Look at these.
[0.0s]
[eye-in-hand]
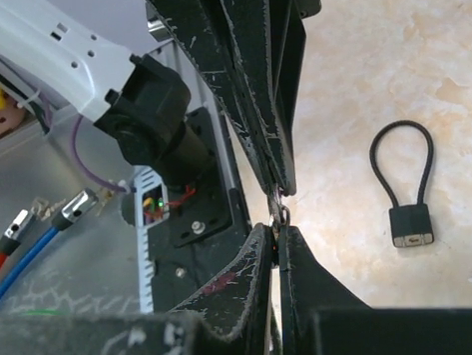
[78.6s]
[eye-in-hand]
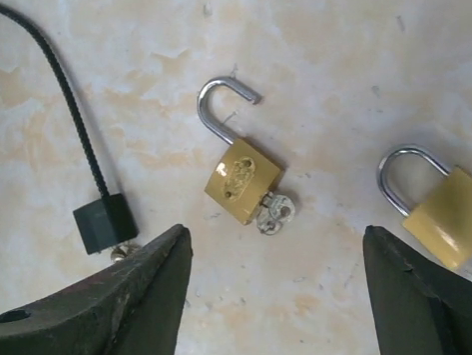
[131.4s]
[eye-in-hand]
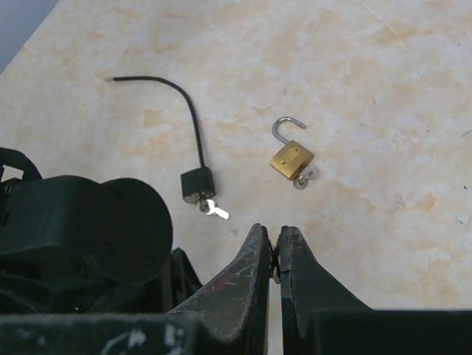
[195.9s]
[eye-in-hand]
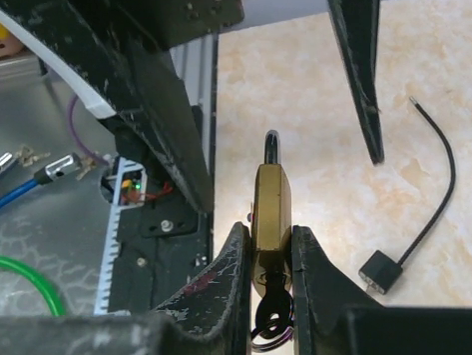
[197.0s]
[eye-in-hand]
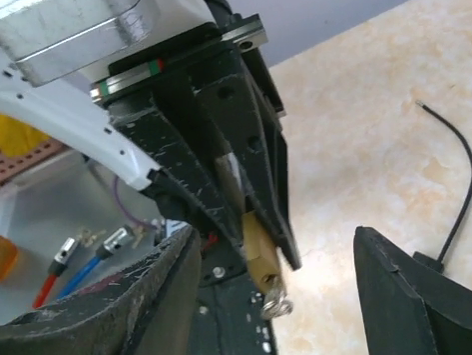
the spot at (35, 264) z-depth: 76 cm
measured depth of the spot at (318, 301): 49 cm
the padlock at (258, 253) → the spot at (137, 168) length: 31 cm
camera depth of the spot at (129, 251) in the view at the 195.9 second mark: 53 cm
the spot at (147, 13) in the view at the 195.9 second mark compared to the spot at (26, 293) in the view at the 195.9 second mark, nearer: the spot at (147, 13) in the view at the 195.9 second mark
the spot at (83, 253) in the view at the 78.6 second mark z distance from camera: 32 cm
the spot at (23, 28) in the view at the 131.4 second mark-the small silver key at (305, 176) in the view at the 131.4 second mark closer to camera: the small silver key at (305, 176) in the view at the 131.4 second mark
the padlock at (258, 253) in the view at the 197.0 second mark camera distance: 21 cm
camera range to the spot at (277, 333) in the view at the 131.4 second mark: 11 cm
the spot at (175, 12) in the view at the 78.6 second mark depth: 25 cm
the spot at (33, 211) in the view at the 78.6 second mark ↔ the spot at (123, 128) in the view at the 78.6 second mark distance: 12 cm
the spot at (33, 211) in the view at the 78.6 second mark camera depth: 34 cm
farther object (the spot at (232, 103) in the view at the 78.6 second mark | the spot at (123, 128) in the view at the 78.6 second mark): the spot at (123, 128) in the view at the 78.6 second mark
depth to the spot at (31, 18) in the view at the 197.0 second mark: 13 cm
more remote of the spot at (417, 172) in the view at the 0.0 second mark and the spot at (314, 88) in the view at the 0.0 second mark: the spot at (314, 88) in the view at the 0.0 second mark
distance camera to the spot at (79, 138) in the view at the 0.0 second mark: 70 cm
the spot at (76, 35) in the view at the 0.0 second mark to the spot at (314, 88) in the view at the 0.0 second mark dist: 26 cm
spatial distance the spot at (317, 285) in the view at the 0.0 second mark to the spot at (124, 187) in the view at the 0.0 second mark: 50 cm
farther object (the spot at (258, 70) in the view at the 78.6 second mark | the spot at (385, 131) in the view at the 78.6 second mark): the spot at (258, 70) in the view at the 78.6 second mark
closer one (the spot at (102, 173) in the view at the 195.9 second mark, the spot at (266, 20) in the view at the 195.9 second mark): the spot at (102, 173) in the view at the 195.9 second mark
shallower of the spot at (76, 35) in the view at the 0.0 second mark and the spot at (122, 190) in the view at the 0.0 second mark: the spot at (76, 35) in the view at the 0.0 second mark
